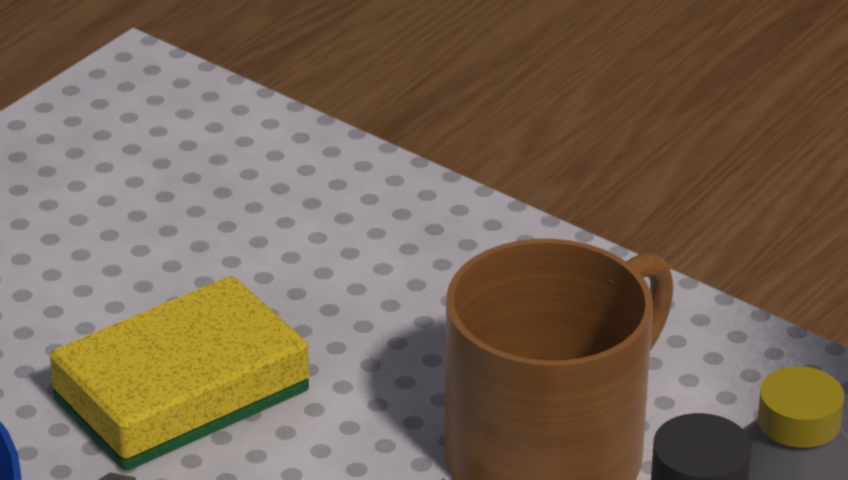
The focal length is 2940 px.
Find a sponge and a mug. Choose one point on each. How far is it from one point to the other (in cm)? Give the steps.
Sponge: pixel (179, 372), depth ≈ 124.6 cm
Mug: pixel (556, 398), depth ≈ 117.5 cm
Difference across the image ≈ 15.7 cm
Depth difference = 124.6 − 117.5 = 7.1 cm
Total distance = √(difference across the image² + depth difference²) = √(15.7² + 7.1²) = 17.2 cm
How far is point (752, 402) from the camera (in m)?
1.27
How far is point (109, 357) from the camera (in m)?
1.25
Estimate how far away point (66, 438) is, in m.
1.25
